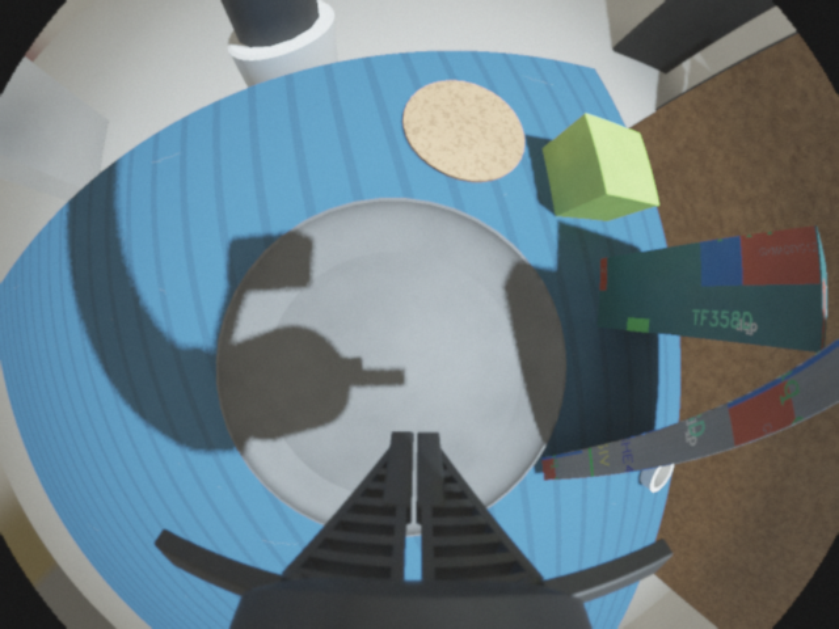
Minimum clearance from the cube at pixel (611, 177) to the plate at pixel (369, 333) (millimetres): 51 mm
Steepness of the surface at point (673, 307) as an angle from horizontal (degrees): 90 degrees
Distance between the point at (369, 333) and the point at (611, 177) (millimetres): 171 mm
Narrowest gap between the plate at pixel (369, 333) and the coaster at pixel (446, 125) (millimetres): 30 mm
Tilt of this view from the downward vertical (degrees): 9 degrees
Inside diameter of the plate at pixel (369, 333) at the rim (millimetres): 215 mm
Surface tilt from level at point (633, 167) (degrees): 0 degrees
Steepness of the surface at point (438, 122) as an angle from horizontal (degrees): 0 degrees
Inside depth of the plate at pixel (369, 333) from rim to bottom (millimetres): 12 mm
